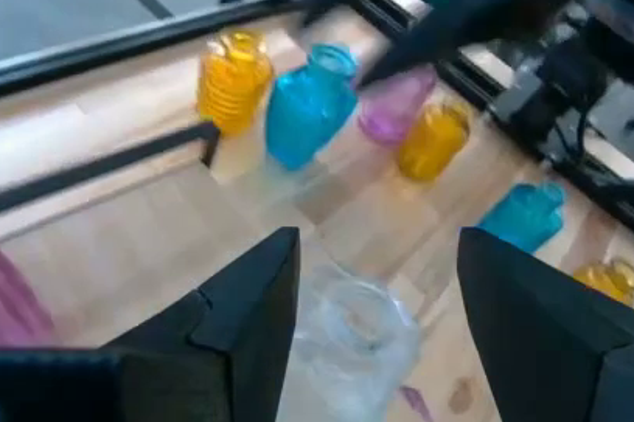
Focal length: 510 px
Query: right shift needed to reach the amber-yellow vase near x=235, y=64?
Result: No
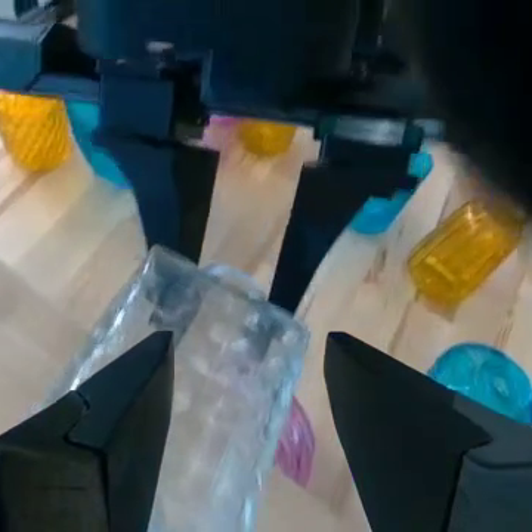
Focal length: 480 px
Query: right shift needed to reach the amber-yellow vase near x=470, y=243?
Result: Yes
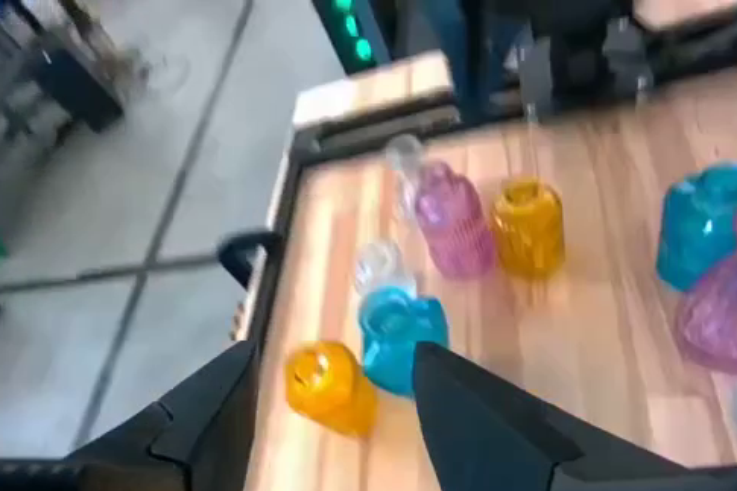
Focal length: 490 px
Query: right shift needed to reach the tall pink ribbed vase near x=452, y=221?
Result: Yes
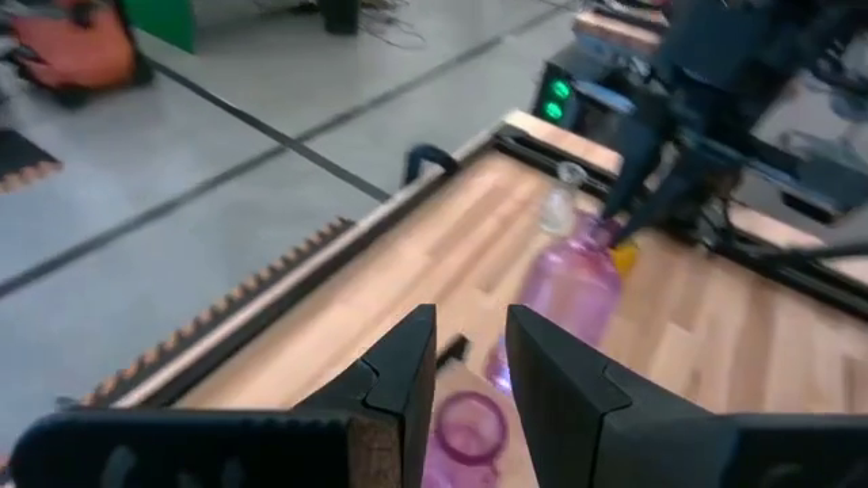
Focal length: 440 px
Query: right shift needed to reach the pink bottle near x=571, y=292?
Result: Yes
